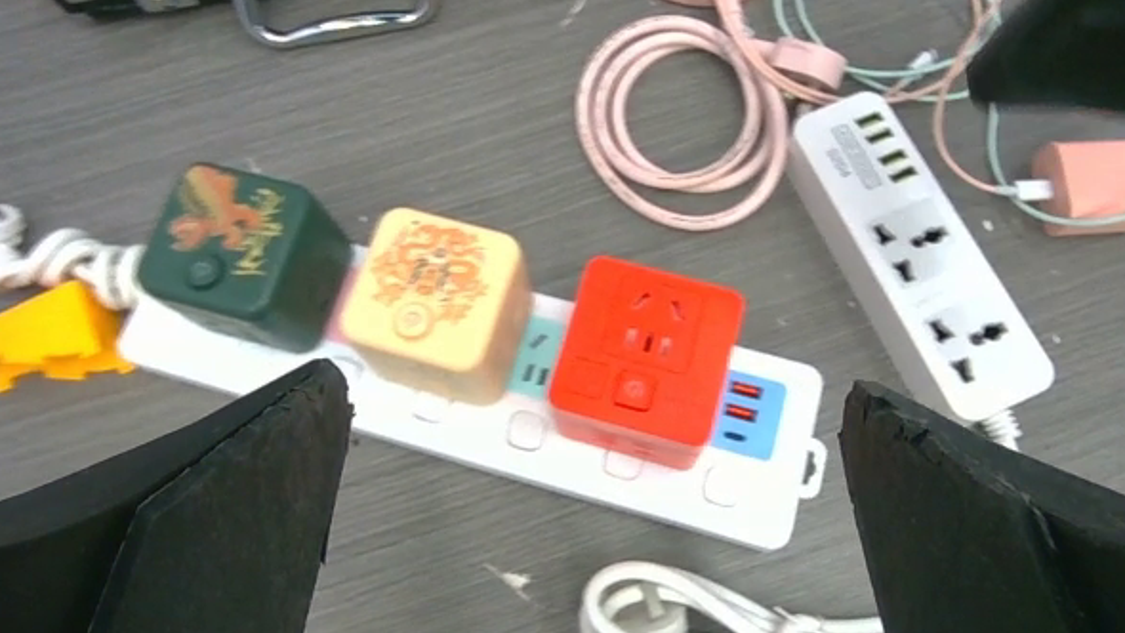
The way the white power strip near column 963, row 346 must go, vertically in the frame, to land at the pastel power strip near column 733, row 496 is down.
To reach the horizontal middle of the picture, the pastel power strip near column 733, row 496 must slide left.
Moving the white power strip near column 963, row 346 over to the pastel power strip near column 733, row 496 requires a horizontal shift in the frame to the left.
